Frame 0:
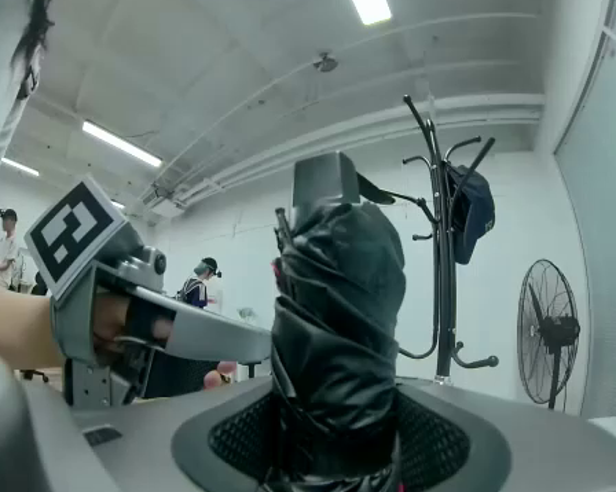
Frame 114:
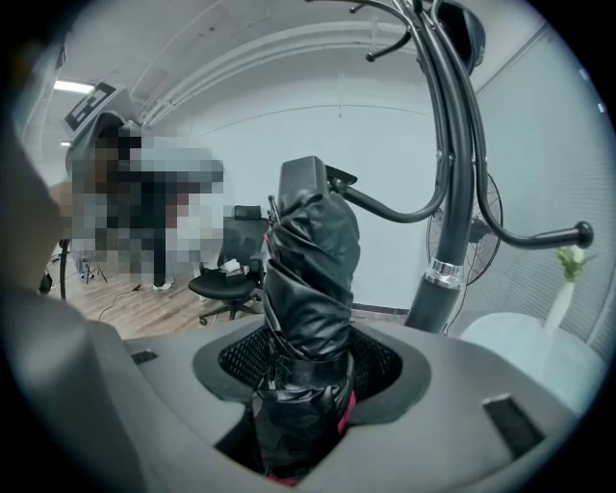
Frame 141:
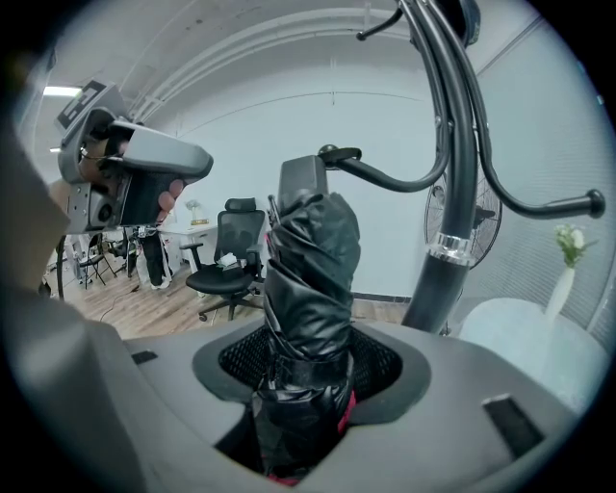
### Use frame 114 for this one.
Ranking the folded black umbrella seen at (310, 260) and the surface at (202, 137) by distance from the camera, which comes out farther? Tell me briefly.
The farther one is the surface at (202, 137).

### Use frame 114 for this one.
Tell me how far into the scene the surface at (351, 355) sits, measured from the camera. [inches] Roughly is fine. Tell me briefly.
Roughly 3 inches.

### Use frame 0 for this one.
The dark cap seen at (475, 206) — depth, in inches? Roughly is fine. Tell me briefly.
Approximately 16 inches.

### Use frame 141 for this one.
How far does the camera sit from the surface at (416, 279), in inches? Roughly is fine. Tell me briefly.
About 54 inches.

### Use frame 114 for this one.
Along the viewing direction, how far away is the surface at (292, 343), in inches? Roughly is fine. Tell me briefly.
Maybe 3 inches.

